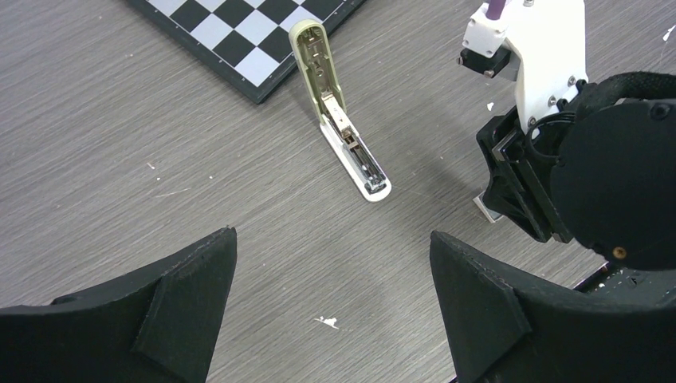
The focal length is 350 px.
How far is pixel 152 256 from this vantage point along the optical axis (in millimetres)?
336

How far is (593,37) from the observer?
388 millimetres

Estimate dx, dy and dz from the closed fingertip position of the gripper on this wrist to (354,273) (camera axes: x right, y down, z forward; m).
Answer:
(0.018, 0.058, 0.179)

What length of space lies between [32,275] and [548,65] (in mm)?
469

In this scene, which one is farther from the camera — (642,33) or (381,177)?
(642,33)

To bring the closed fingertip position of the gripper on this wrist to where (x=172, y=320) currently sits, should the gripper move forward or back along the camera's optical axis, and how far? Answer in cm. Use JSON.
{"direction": "back", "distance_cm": 5.8}

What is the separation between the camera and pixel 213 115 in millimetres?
374

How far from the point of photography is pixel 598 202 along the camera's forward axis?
0.430 ft

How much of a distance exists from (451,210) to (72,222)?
1.260 ft

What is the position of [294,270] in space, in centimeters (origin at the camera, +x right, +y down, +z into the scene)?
(-4.1, 7.4, 33.0)

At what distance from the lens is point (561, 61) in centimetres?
20.0

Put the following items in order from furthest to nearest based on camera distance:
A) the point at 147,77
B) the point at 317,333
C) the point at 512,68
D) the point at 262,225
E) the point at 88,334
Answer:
the point at 147,77, the point at 262,225, the point at 317,333, the point at 512,68, the point at 88,334

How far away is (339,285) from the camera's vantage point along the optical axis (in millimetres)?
326

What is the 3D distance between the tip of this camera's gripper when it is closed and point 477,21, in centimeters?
13.9

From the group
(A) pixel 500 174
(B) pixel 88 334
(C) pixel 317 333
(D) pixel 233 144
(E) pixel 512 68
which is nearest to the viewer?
(B) pixel 88 334

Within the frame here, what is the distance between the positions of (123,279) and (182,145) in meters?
0.307

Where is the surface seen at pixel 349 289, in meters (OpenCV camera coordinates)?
(0.011, 0.090, 0.324)

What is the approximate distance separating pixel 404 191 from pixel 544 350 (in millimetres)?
284

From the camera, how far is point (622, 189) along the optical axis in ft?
0.402

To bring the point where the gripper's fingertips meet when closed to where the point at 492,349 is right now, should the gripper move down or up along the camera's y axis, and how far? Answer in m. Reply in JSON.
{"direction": "down", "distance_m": 0.023}

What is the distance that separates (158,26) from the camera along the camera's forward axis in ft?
1.268

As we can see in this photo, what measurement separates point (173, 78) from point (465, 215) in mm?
350

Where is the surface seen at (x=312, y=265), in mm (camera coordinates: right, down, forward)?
(-24, 68, 331)

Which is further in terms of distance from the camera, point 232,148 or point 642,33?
point 642,33

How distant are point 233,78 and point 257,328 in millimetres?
253

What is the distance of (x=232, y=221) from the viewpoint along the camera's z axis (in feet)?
1.128

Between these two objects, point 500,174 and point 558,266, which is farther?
point 558,266
